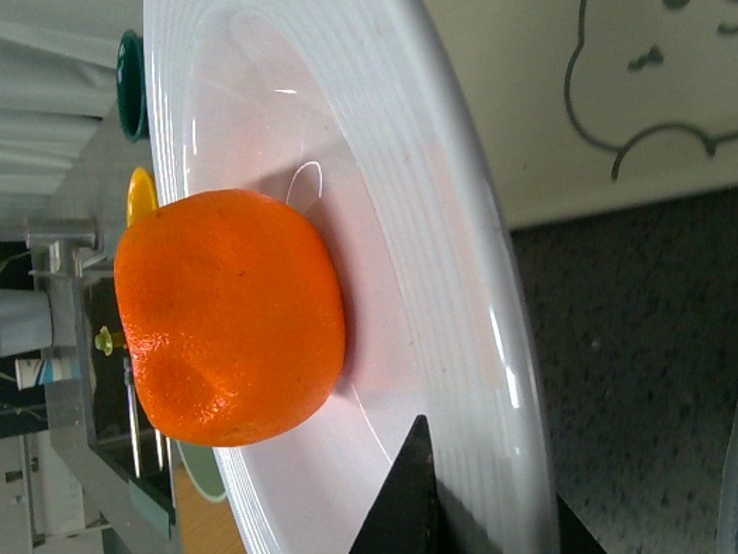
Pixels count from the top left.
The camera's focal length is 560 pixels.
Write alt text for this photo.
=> A dimpled orange citrus fruit sits in a pale, ridged-rim dish in a kitchen, seen sideways.
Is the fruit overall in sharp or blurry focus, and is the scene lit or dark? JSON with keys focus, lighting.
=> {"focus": "sharp", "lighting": "lit"}
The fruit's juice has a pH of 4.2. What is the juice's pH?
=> The fruit's juice has a pH of 4.2.
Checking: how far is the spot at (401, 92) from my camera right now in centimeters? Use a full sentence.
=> From the lens, the spot at (401, 92) is about 6.2 cm away.
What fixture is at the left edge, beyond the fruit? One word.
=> Sink
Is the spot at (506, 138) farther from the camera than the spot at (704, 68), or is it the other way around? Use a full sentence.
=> In terms of distance to the camera, between the spot at (506, 138) and the spot at (704, 68) the larger belongs to the spot at (506, 138).
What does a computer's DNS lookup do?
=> Turns domain names into IP addresses
